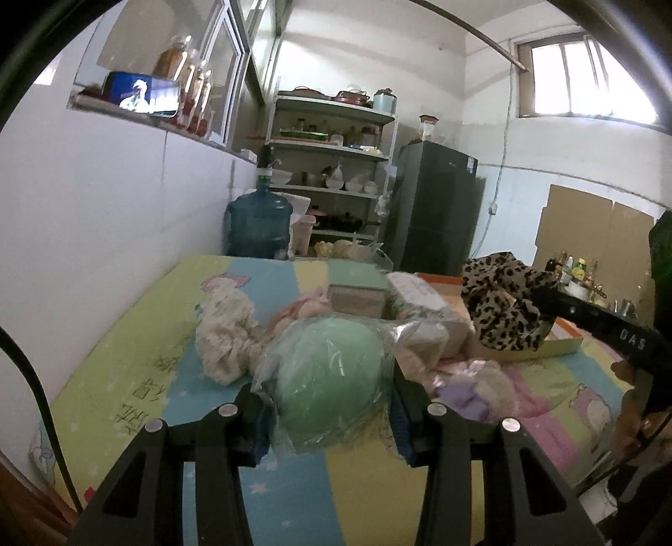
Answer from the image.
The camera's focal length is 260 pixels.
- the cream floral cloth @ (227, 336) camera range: 20.4 centimetres
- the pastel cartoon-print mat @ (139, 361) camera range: 19.4 centimetres
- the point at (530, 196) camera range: 141.3 centimetres
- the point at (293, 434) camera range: 8.3 centimetres
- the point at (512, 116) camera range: 140.0 centimetres
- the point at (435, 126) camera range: 189.2 centimetres
